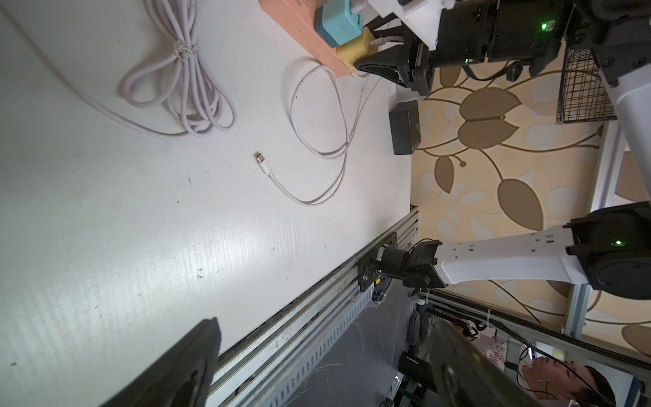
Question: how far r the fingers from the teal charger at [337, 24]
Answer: Approximately 29.3 centimeters.

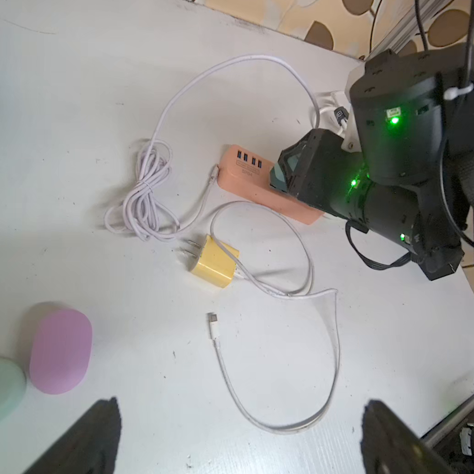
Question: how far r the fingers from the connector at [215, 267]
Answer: Approximately 23.2 centimeters.

